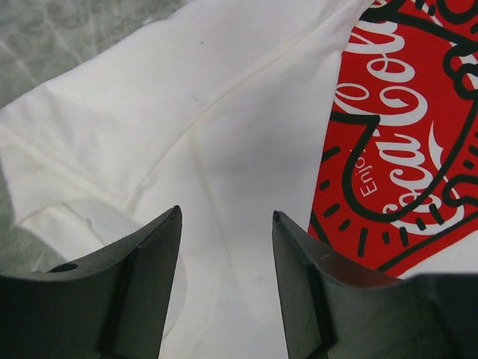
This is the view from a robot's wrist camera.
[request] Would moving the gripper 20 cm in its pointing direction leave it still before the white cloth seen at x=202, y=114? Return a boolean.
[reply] false
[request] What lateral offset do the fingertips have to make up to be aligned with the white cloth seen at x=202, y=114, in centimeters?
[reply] left 2.2 cm
